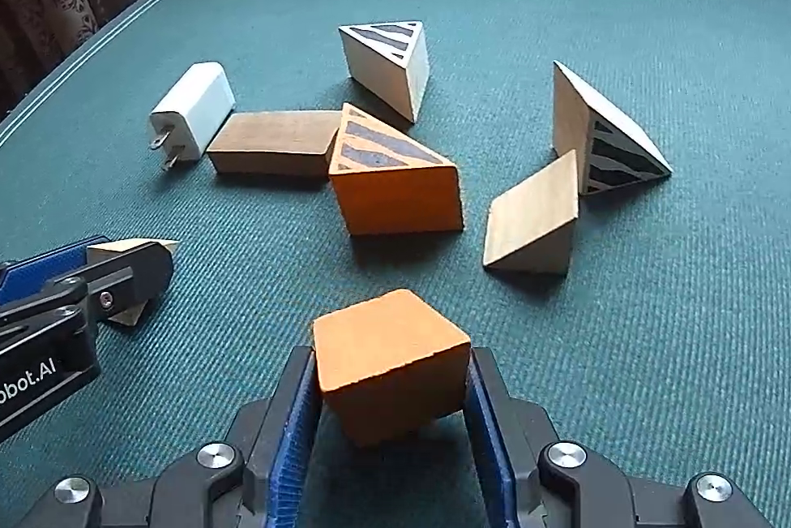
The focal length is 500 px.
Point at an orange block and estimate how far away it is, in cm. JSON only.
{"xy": [391, 361], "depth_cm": 10.2}
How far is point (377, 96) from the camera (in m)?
0.24
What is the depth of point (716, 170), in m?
0.17
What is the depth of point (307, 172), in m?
0.20
